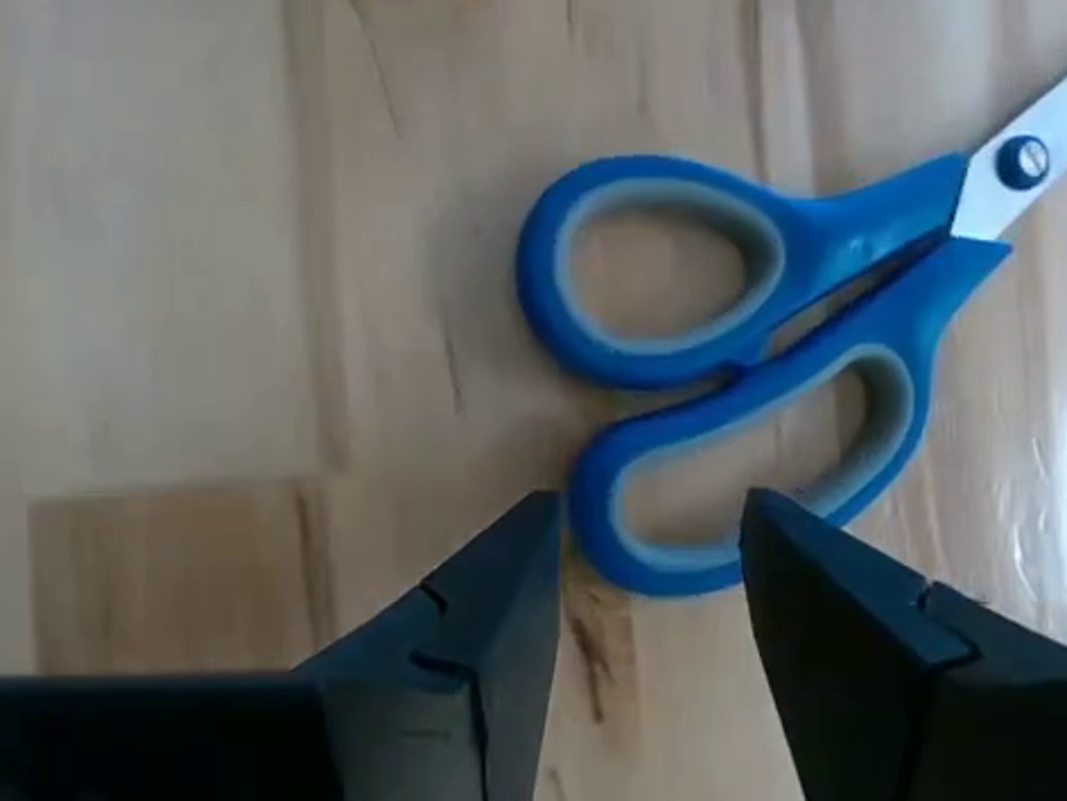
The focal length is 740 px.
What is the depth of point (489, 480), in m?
0.120
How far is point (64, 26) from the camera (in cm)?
10.7
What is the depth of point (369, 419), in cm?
11.6
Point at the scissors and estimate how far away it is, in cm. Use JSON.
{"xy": [927, 220], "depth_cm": 14.0}
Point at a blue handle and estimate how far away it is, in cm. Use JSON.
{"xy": [812, 243], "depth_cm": 13.2}
